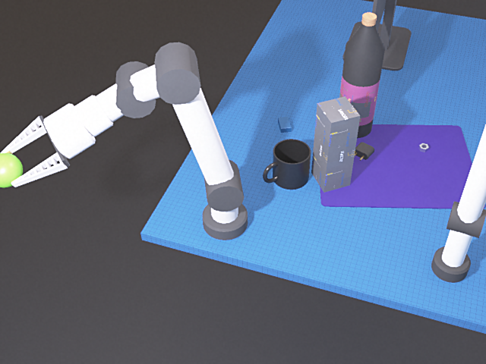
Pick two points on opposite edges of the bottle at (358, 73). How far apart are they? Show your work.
Physical size ~ 8.6 cm
Endpoints: (342, 71), (380, 78)
Size in the image = sqrt((380 - 342)**2 + (78 - 71)**2) = 39 px
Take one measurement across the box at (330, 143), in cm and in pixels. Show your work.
Physical size ~ 9.2 cm
Endpoints: (313, 142), (355, 146)
Size in the image = sqrt((355 - 313)**2 + (146 - 142)**2) = 42 px
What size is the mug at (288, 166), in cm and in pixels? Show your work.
Physical size ~ 11.5 cm
Endpoints: (281, 187), (298, 140)
Size in the image = sqrt((298 - 281)**2 + (187 - 140)**2) = 50 px
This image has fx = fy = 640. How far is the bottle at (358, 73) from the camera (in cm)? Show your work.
Distance = focal length * physical size / size in the image = 640 * 8.6 / 39 = 141.1 cm
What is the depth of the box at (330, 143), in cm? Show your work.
Distance = focal length * physical size / size in the image = 640 * 9.2 / 42 = 140.2 cm
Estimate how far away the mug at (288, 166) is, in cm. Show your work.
Distance = focal length * physical size / size in the image = 640 * 11.5 / 50 = 147.2 cm
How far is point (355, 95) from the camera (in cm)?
148.7
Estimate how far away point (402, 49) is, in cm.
183.2
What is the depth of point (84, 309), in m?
2.200
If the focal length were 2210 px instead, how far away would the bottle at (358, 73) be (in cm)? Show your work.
Distance = focal length * physical size / size in the image = 2210 * 8.6 / 39 = 487.3 cm
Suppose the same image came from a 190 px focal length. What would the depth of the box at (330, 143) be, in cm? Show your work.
Distance = focal length * physical size / size in the image = 190 * 9.2 / 42 = 41.6 cm
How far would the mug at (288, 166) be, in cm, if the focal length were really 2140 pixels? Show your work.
Distance = focal length * physical size / size in the image = 2140 * 11.5 / 50 = 492.2 cm
